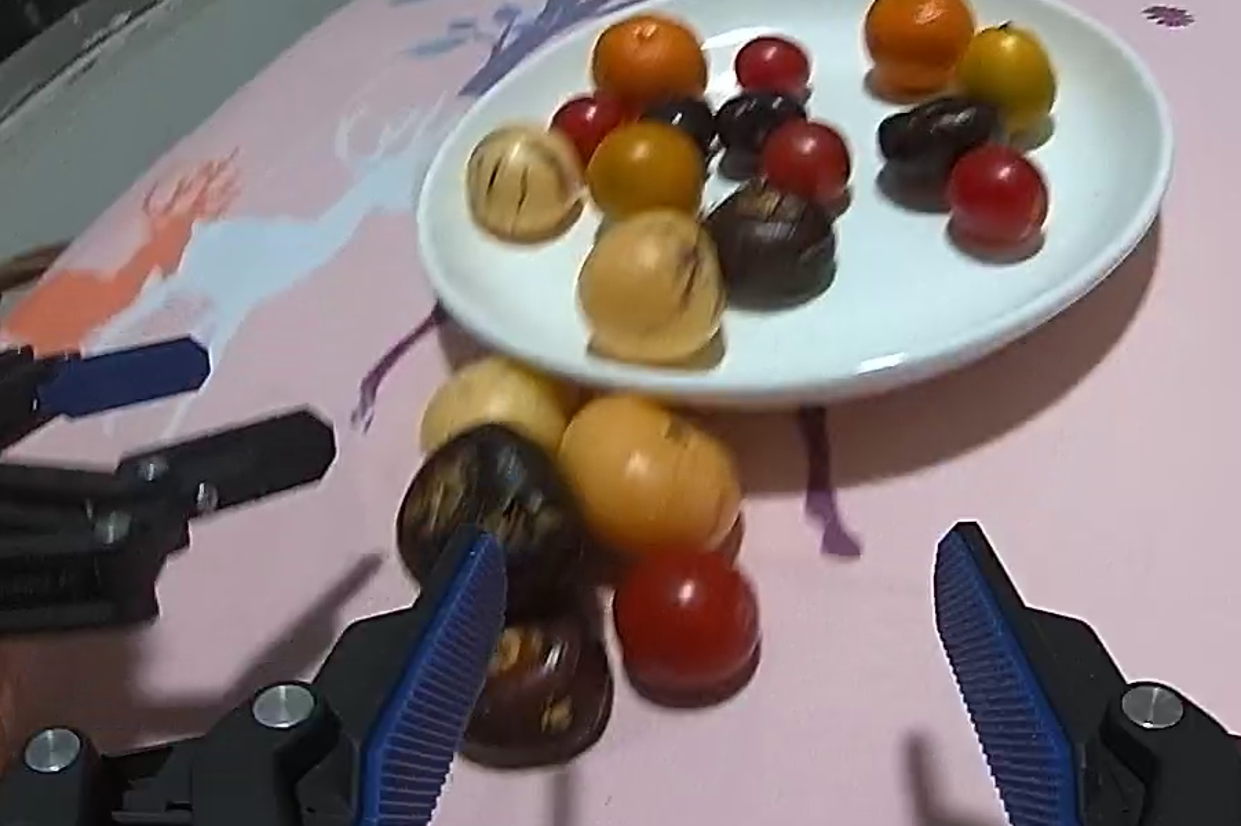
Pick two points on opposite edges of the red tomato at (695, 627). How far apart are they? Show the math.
Actual span ≈ 2.9 cm
Edges: (617, 636), (759, 620)
Span in the image = sqrt((759 - 617)^2 + (636 - 620)^2) = 143 px
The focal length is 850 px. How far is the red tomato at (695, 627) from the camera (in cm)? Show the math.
Distance from the camera = focal length * actual span / span in the image = 850 * 2.9 / 143 = 17.2 cm
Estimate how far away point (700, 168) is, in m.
0.270
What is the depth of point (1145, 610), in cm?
16.4
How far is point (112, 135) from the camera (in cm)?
110.9
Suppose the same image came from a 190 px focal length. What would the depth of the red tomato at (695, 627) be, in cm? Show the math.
Distance from the camera = focal length * actual span / span in the image = 190 * 2.9 / 143 = 3.9 cm
